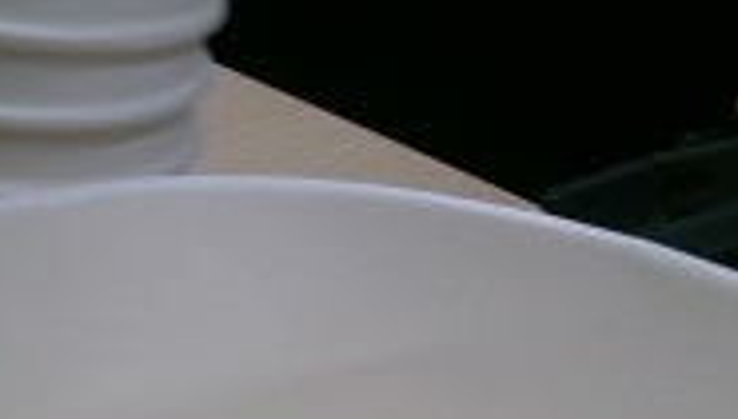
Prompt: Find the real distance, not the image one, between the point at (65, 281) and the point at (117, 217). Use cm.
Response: 0.9 cm

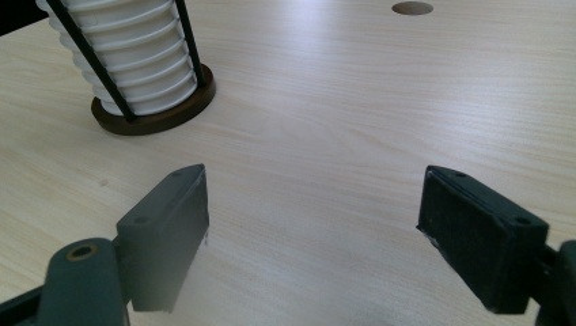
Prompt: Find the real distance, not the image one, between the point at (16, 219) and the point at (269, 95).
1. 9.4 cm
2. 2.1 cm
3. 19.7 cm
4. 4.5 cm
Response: 3. 19.7 cm

